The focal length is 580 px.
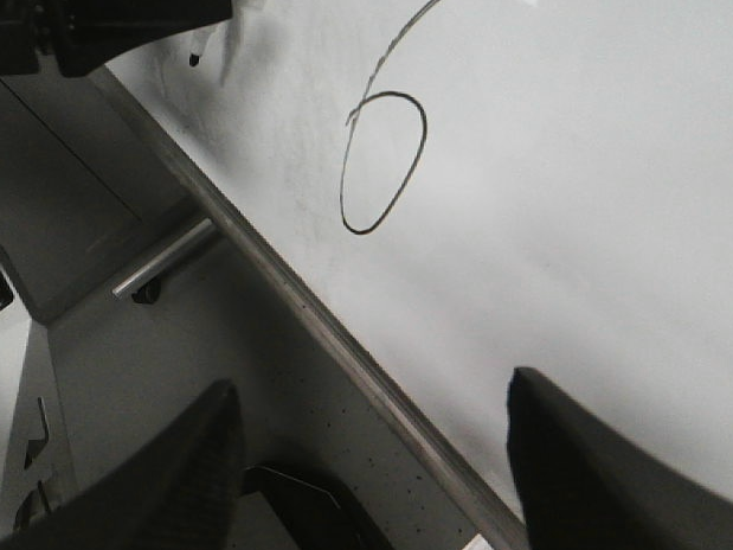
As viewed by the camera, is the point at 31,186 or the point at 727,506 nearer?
the point at 727,506

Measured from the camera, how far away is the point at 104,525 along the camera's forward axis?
2.69 inches

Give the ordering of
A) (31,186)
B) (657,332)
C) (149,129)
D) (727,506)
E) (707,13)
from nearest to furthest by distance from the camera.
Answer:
(727,506) < (707,13) < (657,332) < (149,129) < (31,186)

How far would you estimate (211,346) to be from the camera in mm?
1296

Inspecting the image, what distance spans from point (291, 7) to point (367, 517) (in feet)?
3.161

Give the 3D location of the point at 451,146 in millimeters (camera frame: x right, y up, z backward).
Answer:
(34, 51, -231)

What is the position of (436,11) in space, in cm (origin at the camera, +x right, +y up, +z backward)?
(2.7, 10.2, -22.3)

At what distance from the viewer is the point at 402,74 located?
241mm

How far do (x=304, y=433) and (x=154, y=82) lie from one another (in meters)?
0.882

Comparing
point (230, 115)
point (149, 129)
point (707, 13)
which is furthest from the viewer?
point (149, 129)

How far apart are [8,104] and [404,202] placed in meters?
1.029

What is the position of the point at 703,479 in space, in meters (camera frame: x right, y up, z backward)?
(0.108, -0.065, -0.188)

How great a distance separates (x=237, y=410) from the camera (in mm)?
108

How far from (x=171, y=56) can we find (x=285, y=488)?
82.2 centimetres

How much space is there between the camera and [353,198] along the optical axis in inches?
10.92

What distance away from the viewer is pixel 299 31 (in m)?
0.280

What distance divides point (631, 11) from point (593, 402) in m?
0.130

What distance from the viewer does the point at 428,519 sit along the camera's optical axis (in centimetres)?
103.9

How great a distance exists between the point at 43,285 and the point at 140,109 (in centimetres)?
111.1

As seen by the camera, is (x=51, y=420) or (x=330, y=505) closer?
(x=51, y=420)

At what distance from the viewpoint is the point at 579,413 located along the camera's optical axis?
3.73 inches

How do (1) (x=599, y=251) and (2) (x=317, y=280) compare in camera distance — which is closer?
(1) (x=599, y=251)

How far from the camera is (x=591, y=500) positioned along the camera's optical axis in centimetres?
7.9
